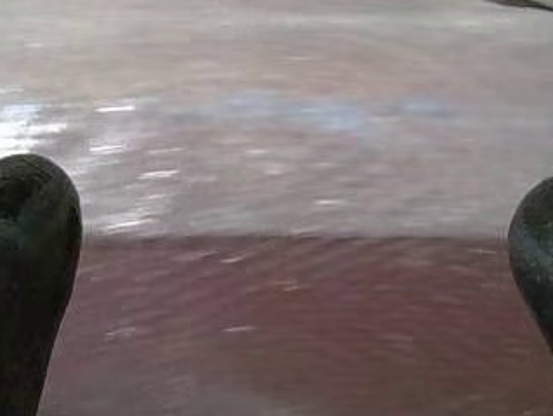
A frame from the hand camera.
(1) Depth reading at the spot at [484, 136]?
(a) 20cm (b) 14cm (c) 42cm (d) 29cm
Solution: (d)
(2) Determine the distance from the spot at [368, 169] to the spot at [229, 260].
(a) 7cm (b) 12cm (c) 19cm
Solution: (a)
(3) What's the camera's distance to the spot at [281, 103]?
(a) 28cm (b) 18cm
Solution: (a)
